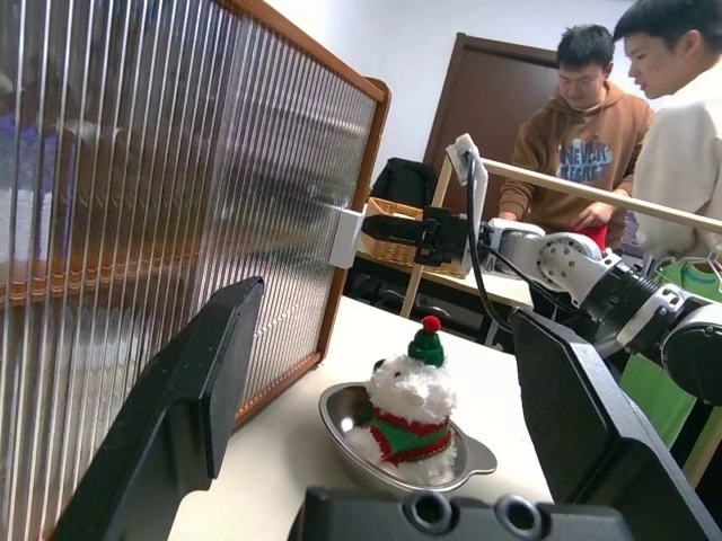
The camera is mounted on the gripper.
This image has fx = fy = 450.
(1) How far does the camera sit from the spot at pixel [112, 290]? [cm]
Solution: Depth: 19.8 cm.
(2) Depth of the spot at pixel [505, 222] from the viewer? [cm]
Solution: It's about 43.7 cm away.
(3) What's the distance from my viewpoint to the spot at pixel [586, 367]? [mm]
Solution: It's roughly 81 mm from the lens.
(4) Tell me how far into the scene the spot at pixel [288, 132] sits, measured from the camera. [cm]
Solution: Its depth is about 28.6 cm.
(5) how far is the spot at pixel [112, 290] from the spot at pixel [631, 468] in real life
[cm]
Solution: roughly 20.2 cm
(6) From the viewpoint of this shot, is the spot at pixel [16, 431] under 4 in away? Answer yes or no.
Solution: no
